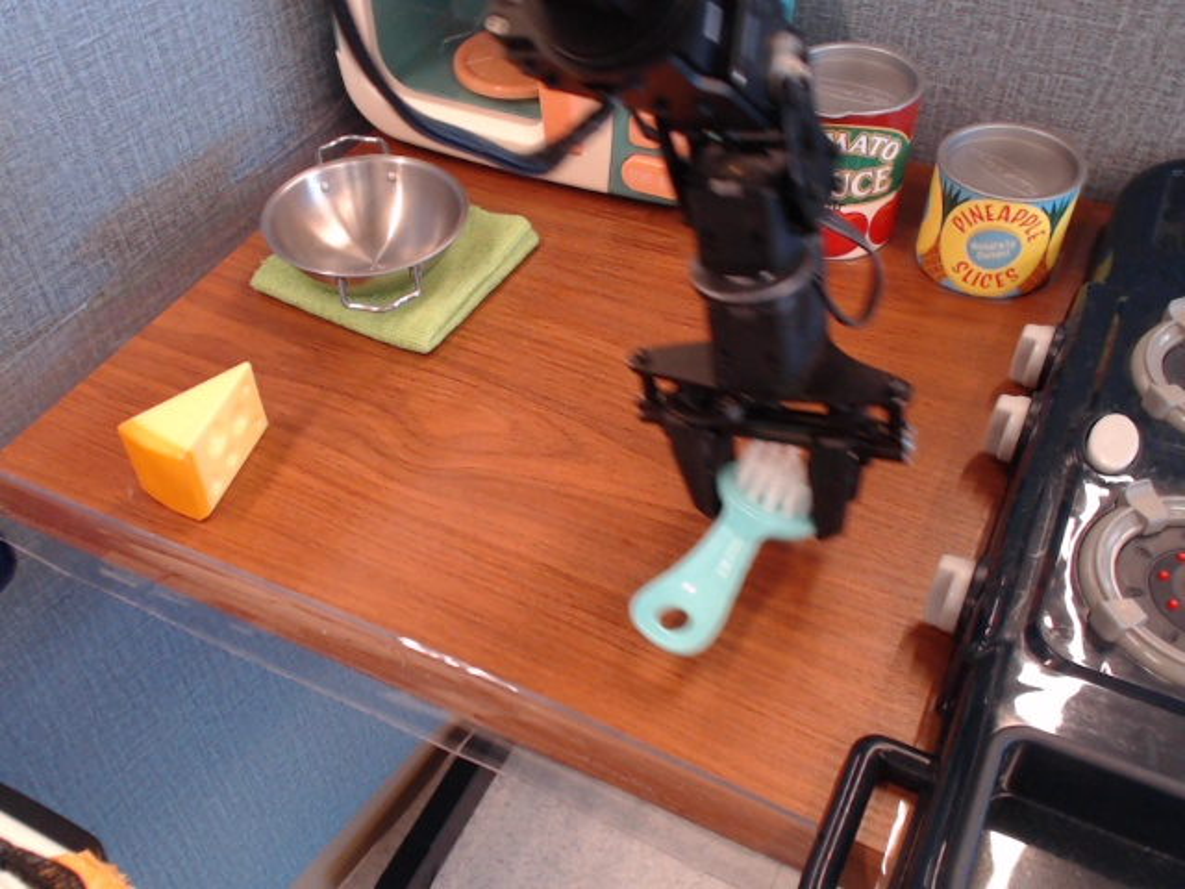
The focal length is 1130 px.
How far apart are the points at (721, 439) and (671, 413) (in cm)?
3.1
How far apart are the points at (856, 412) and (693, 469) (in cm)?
6.7
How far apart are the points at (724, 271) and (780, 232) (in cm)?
2.4
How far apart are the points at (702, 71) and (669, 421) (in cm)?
15.8
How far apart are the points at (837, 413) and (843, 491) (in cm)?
2.8
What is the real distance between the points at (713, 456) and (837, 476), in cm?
5.2
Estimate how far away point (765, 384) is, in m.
0.383
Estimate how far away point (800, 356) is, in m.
0.384
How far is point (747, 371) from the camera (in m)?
0.383
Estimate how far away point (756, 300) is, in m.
0.353
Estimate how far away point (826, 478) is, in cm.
39.5
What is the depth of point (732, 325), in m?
0.373
